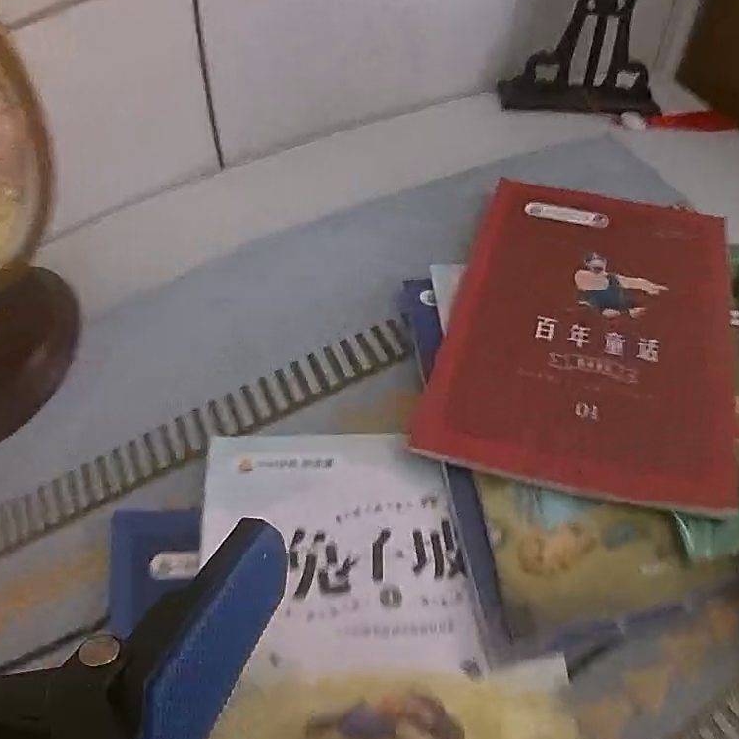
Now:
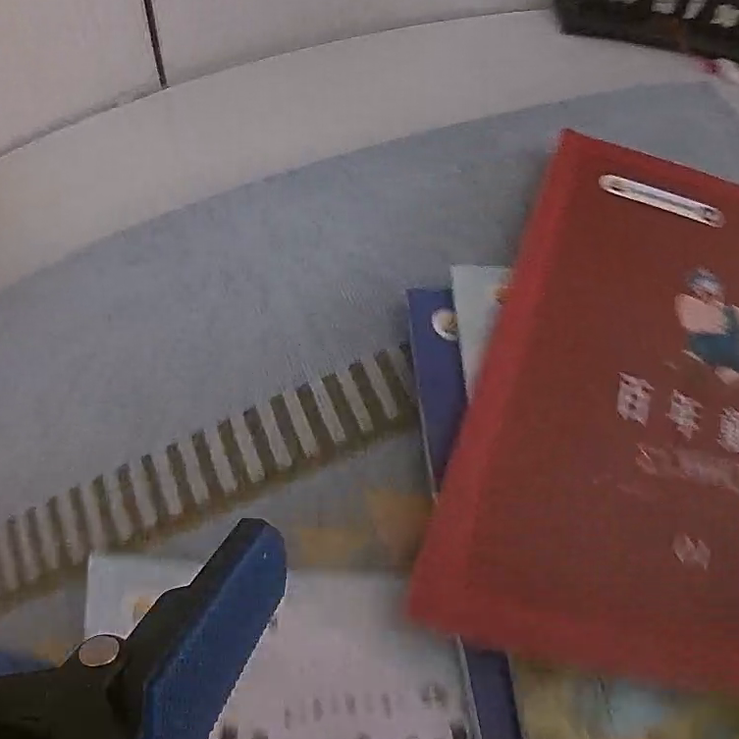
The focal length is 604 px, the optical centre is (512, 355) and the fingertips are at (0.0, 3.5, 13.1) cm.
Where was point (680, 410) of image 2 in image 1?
[577, 334]
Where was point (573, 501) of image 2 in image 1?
[508, 384]
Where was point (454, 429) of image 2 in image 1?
[434, 353]
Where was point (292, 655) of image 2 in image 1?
[340, 480]
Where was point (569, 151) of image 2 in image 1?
[503, 191]
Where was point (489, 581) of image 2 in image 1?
[458, 432]
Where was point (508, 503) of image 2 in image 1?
[468, 386]
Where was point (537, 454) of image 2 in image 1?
[485, 360]
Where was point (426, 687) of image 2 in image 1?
[424, 496]
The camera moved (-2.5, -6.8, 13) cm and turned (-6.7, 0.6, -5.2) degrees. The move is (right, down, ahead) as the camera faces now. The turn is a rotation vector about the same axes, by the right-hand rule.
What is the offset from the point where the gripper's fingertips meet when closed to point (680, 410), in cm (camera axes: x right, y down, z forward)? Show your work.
In image 1: (577, 334)
Lens distortion: small
Without the rotation = (577, 334) rotated by (6.7, -0.6, 5.2) degrees = (576, 269)
Shift in y = 269 - 410 = -141 px
Pixels from centre = 269 - 355 = -86 px
Depth = (focal length * move down - pixels from centre * move ahead) / shift = (604 * (-6.8) - (-86) * 13) / (-141) = (-4107.2 - (-1118)) / (-141) = -2989.2 / (-141) = 21.2 cm
Right of the camera ~ 6.1 cm
Down from the camera ~ 2.0 cm
Offset = (right, down, depth) - fingertips = (6.1, 2.0, 21.2) - (0.0, 3.5, 13.1) = (6.1, -1.5, 8.1) cm
Between the fingers? no
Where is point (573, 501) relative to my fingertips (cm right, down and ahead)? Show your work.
In image 1: (508, 384)
Lens distortion: small
Without the rotation = (508, 384) rotated by (6.7, -0.6, 5.2) degrees = (502, 313)
Shift in y = 313 - 501 = -188 px
Pixels from centre = 313 - 355 = -42 px
Depth = (focal length * move down - pixels from centre * move ahead) / shift = (604 * (-6.8) - (-42) * 13) / (-188) = (-4107.2 - (-546)) / (-188) = -3561.2 / (-188) = 18.9 cm
Right of the camera ~ 2.0 cm
Down from the camera ~ 4.7 cm
Offset = (right, down, depth) - fingertips = (2.0, 4.7, 18.9) - (0.0, 3.5, 13.1) = (2.0, 1.2, 5.8) cm
Between the fingers? no
